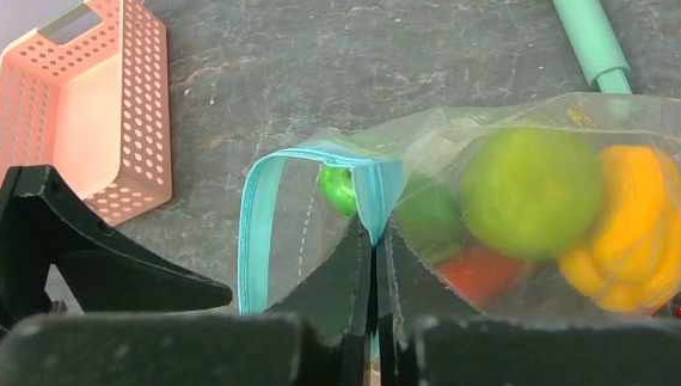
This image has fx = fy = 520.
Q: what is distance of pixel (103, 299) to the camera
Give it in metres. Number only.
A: 0.279
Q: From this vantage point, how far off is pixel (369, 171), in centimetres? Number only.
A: 12.2
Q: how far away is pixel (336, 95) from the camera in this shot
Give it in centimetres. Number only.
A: 51.9
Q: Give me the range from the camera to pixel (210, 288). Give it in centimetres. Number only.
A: 29.3
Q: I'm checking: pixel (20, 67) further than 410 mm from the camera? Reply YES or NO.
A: YES
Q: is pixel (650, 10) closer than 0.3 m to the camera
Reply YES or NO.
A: NO
